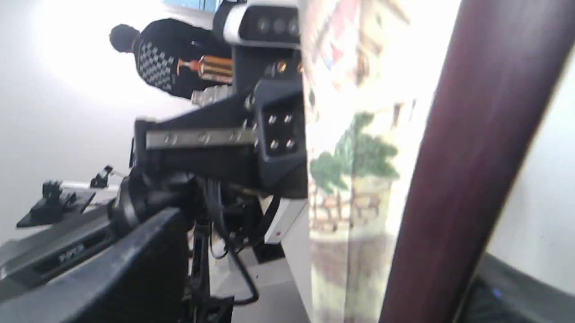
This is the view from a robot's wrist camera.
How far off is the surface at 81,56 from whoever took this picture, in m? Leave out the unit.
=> 3.288
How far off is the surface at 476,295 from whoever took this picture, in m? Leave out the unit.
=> 0.075
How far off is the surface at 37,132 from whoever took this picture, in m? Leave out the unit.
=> 3.301
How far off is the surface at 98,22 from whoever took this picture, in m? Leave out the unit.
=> 3.296
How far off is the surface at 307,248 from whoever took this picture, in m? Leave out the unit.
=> 0.699
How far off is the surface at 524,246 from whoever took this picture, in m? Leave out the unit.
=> 0.265
